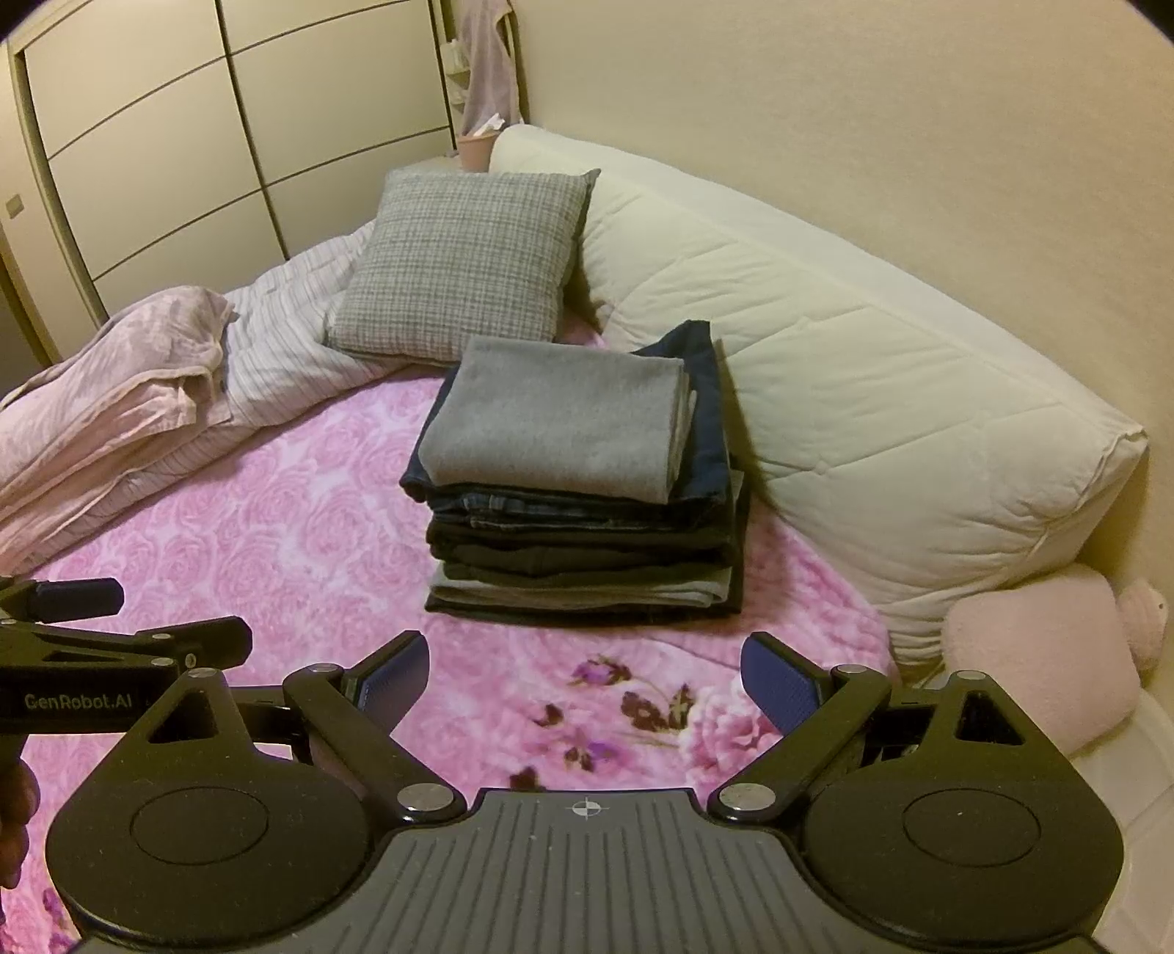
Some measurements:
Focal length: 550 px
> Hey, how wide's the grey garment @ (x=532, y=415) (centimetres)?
The true width of the grey garment @ (x=532, y=415) is 22.4 cm.
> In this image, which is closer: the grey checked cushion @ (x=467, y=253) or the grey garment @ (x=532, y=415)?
Comparing how far the grey checked cushion @ (x=467, y=253) and the grey garment @ (x=532, y=415) are from the camera, the nearer is the grey garment.
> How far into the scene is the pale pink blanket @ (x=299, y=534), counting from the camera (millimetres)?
The z-distance from the camera to the pale pink blanket @ (x=299, y=534) is 689 mm.
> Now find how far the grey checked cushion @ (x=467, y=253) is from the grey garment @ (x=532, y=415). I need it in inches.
The segment joining the grey garment @ (x=532, y=415) and the grey checked cushion @ (x=467, y=253) has a length of 18.7 in.
